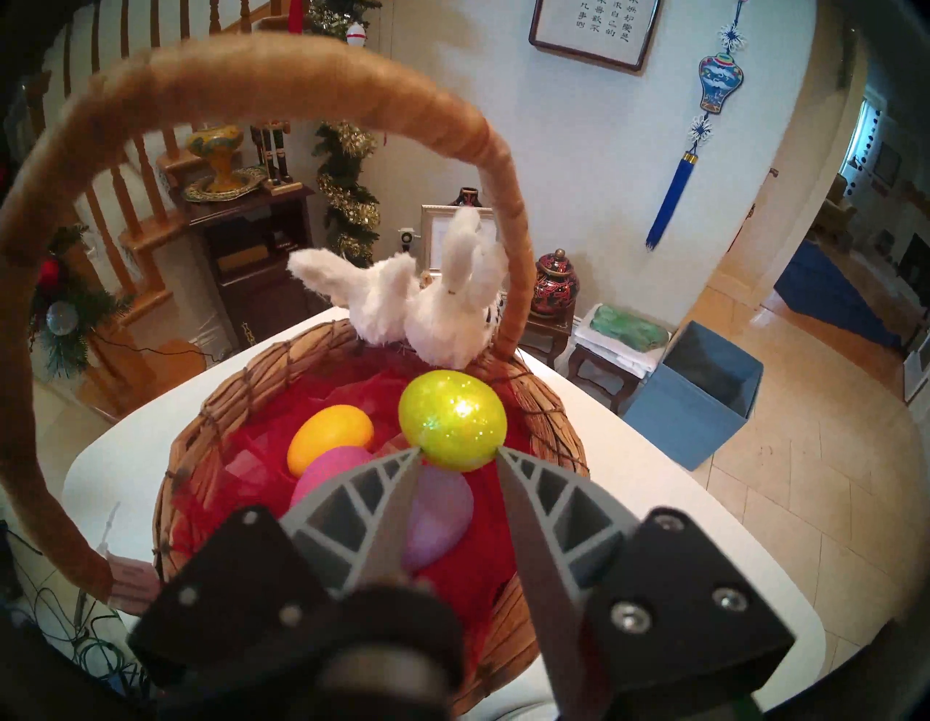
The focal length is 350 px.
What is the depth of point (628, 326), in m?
1.228
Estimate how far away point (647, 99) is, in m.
0.958
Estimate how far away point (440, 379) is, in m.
0.122
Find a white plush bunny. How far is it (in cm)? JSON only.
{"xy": [453, 314], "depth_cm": 20.6}
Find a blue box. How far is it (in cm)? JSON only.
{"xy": [695, 401], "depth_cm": 107.0}
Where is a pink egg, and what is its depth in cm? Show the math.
Location: (340, 459)
Endpoints: (295, 487), (362, 447)
Apparent size = √((362 − 295)² + (487 − 447)²) = 78 px
True size ≈ 3.3 cm
Depth = focal length × true size ÷ apparent size = 350 × 3.3 ÷ 78 = 14.8 cm
